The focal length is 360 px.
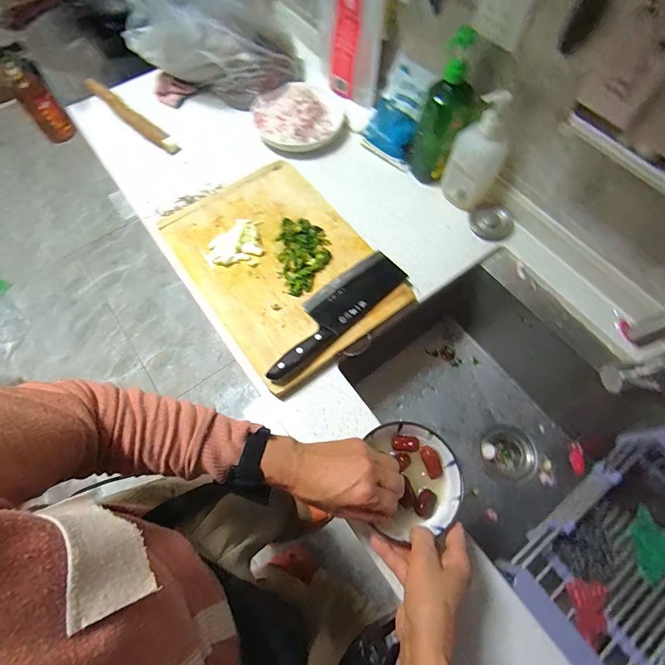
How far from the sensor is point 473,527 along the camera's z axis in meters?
0.705

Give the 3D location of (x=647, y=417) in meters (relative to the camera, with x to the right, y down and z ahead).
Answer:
(0.578, 0.155, 0.665)

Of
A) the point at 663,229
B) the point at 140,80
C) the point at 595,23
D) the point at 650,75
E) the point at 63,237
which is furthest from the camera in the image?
the point at 63,237

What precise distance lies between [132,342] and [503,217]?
4.474ft

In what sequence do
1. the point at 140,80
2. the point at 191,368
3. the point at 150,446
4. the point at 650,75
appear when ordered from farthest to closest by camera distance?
the point at 191,368 → the point at 140,80 → the point at 650,75 → the point at 150,446

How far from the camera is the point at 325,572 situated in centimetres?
104.3

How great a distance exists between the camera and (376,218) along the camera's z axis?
714 mm

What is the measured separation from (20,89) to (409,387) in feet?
7.622

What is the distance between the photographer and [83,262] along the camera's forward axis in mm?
1539

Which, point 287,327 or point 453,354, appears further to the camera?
point 453,354

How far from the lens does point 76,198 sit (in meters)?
1.658

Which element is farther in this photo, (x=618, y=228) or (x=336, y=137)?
(x=336, y=137)

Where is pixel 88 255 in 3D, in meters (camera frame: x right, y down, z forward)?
(-1.043, -0.328, 1.549)

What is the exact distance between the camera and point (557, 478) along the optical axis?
2.361 feet

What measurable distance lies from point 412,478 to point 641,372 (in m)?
0.393

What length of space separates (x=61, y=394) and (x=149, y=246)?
1.450m

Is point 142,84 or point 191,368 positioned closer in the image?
point 142,84

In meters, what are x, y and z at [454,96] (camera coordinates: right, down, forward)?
(0.206, -0.399, 0.613)

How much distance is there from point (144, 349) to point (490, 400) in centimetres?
125.6

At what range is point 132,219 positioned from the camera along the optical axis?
162.9cm

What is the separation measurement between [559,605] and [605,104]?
69.0 centimetres

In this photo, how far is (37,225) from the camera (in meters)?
1.617

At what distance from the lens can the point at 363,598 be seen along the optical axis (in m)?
1.004
